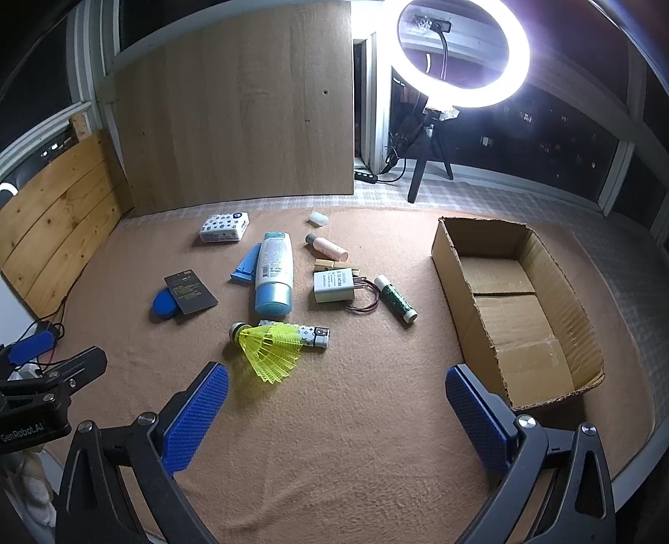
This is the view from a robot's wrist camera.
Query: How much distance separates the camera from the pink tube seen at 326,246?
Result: ~33.8 cm
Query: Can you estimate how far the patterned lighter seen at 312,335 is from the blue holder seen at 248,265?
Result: ~14.6 cm
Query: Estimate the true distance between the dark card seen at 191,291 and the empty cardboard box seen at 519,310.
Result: ~42.6 cm
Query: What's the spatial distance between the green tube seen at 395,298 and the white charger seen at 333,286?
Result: ~7.0 cm
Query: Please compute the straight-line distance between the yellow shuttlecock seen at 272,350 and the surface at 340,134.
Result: ~36.0 cm
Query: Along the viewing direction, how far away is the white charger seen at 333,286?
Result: ~28.2 cm
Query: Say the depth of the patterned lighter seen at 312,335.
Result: ~25.8 cm
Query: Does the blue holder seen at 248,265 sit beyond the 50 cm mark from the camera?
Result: No
